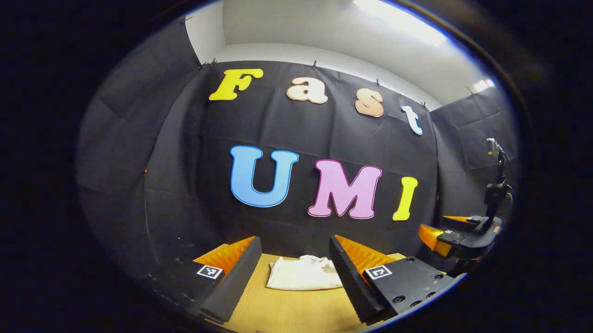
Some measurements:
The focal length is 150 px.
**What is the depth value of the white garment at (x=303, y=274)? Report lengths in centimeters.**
Estimated at 50.3 centimeters.

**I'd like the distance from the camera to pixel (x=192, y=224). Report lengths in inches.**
Approximately 25.8 inches.

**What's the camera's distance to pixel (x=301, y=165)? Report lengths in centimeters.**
Roughly 69.7 centimeters.

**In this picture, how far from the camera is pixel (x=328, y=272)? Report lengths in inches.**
Pixel (x=328, y=272) sits about 20.0 inches away.

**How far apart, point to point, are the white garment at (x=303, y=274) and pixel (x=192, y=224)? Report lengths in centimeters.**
67.7 centimeters

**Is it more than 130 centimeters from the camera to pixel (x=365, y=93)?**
Nope

